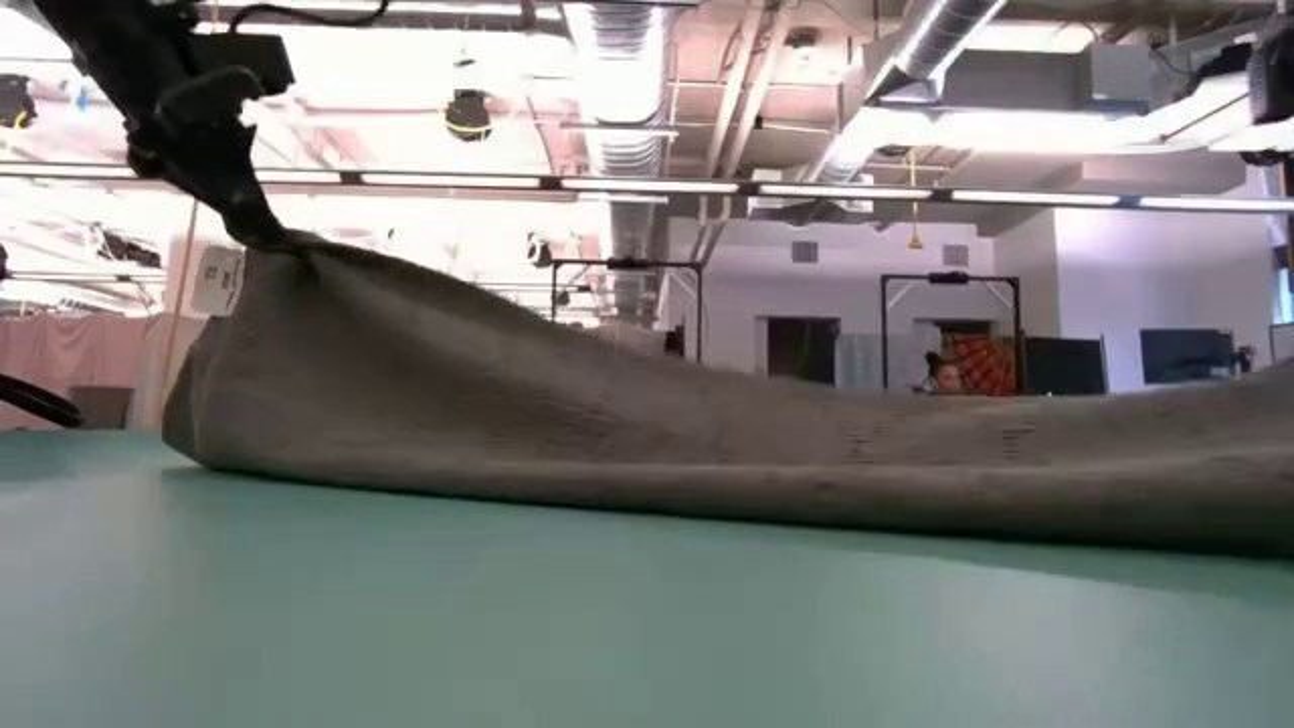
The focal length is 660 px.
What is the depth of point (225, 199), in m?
0.450
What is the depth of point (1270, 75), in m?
0.290
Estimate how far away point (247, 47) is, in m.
0.446
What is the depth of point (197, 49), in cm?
42.4
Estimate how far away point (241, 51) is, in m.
0.443
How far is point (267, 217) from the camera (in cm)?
47.4
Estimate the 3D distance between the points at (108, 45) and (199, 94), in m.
0.087
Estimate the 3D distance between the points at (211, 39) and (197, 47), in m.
0.014
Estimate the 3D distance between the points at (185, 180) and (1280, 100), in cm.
61.5
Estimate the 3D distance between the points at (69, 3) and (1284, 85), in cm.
63.0
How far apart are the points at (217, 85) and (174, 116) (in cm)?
2.9
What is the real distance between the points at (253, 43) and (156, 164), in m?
0.139
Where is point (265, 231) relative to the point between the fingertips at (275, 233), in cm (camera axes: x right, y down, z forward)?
-0.2, 0.0, -0.9
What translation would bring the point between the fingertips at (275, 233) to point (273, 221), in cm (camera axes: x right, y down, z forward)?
0.2, -0.7, -0.7
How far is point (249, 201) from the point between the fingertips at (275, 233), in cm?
2.9
